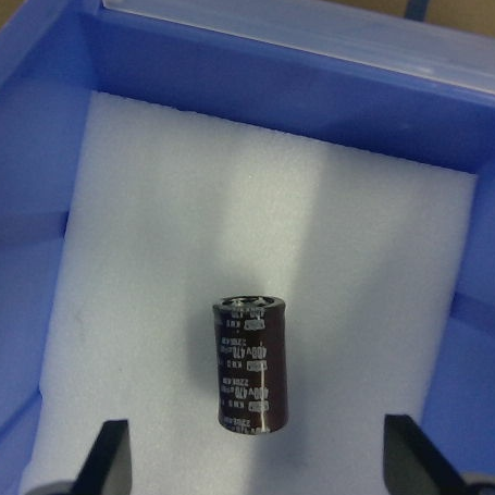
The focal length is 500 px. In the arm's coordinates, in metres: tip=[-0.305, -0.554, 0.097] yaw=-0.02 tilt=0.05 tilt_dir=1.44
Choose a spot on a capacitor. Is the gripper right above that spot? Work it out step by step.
Capacitor: pixel (249, 321)
Spot straight below the gripper: (245, 389)
Offset right in the picture ≈ 0.001 m
Offset up in the picture ≈ 0.029 m
Picture right, in the arm's axes = (cos(yaw), sin(yaw)) = (cos(-0.02), sin(-0.02)) = (1.000, -0.020)
Picture up, in the arm's axes = (-sin(yaw), cos(yaw)) = (0.020, 1.000)
Move = offset right * picture right + offset up * picture up = 0.001 * (1.000, -0.020) + 0.029 * (0.020, 1.000) = (0.002, 0.029) m
Goal = tip + move = (-0.305, -0.554) + (0.002, 0.029) = (-0.303, -0.525) m
Length of the move = sqrt(0.002^2 + 0.029^2) = 0.029 m
Lined up (within 0.02 m)? 0.029 >= 0.02, so no
